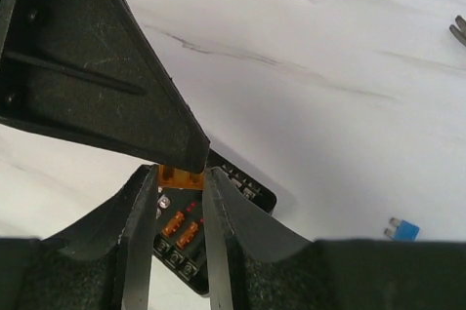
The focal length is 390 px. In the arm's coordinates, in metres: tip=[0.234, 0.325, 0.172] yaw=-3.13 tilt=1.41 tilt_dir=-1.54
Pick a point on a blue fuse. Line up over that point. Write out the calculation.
Blue fuse: at (402, 232)
Where the gripper would land: (172, 174)
Error right in the picture: about 0.146 m
Error up in the picture: about 0.015 m (as if seen from straight overhead; perspective puts the point's pixel below the landing spot)
Picture right, in the arm's axes = (cos(yaw), sin(yaw)) = (cos(-3.13), sin(-3.13)) = (-1.000, -0.012)
Picture up, in the arm's axes = (-sin(yaw), cos(yaw)) = (0.012, -1.000)
Move = error right * picture right + error up * picture up = 0.146 * (-1.000, -0.012) + 0.015 * (0.012, -1.000) = (-0.146, -0.017) m
Goal = tip + move = (0.234, 0.325) + (-0.146, -0.017) = (0.088, 0.308) m
Length of the move = sqrt((-0.146)^2 + (-0.017)^2) = 0.147 m
Lined up already (within 0.02 m)? 0.147 >= 0.02, so no
